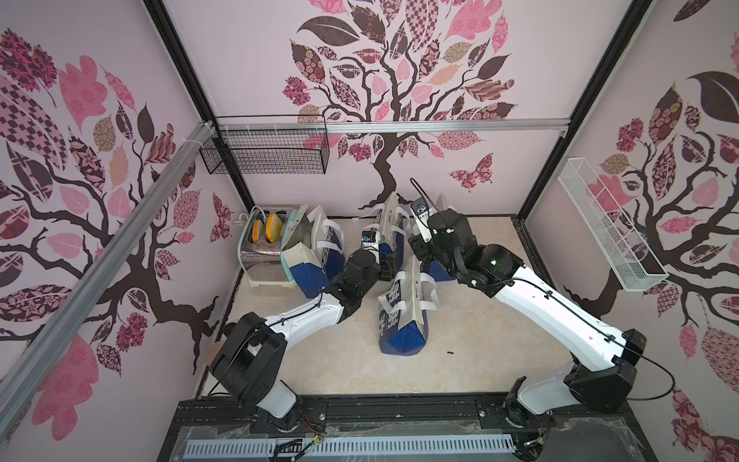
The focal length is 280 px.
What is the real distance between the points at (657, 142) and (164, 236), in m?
1.263
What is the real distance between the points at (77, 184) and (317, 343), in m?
0.688
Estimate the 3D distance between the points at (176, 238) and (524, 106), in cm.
115.6
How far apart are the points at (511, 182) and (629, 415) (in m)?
0.833
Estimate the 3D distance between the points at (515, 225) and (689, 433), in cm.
79.2
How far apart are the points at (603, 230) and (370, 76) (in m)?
0.829
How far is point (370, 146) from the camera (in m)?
1.023
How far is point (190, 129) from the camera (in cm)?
85.6
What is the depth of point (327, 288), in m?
0.646
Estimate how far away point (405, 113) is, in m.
0.933
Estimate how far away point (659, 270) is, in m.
0.662
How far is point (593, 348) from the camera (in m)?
0.409
